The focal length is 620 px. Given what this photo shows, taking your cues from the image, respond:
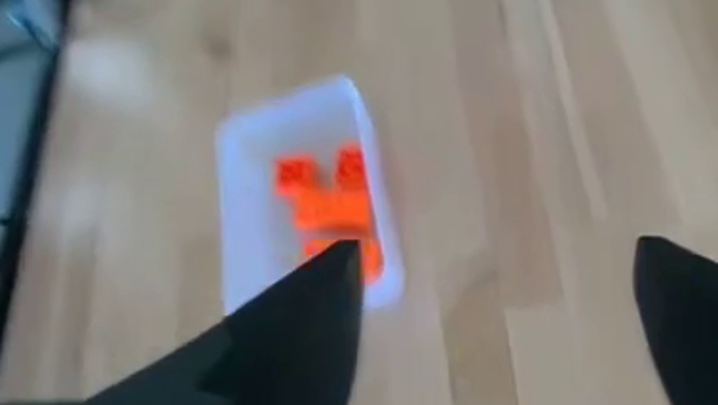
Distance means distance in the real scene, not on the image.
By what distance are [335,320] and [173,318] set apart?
0.516m

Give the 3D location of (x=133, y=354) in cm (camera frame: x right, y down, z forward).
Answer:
(-19.1, 13.1, 57.6)

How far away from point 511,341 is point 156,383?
1.358 feet

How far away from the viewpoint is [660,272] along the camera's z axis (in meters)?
0.094

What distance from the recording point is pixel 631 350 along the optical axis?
41.4 centimetres

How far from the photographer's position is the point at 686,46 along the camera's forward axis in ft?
1.581

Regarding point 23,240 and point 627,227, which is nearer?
point 627,227

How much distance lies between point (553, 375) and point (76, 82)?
623 mm

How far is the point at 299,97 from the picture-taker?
0.537 meters

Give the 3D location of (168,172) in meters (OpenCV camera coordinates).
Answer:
(-0.186, -0.031, 0.648)

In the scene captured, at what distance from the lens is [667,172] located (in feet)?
1.475

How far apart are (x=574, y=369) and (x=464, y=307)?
9.4 centimetres

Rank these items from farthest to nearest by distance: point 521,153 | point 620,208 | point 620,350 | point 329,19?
1. point 329,19
2. point 521,153
3. point 620,208
4. point 620,350

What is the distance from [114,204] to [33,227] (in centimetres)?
9.9

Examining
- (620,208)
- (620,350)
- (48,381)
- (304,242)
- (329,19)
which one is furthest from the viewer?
(329,19)

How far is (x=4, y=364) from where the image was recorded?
24.71 inches

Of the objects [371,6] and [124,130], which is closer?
[371,6]

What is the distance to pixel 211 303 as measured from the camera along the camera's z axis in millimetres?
565

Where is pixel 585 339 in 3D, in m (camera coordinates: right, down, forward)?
(0.162, 0.098, 0.429)

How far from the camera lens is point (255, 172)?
57.7cm

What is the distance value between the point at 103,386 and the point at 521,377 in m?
0.360

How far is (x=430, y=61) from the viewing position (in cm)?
57.8

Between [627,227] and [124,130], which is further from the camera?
[124,130]
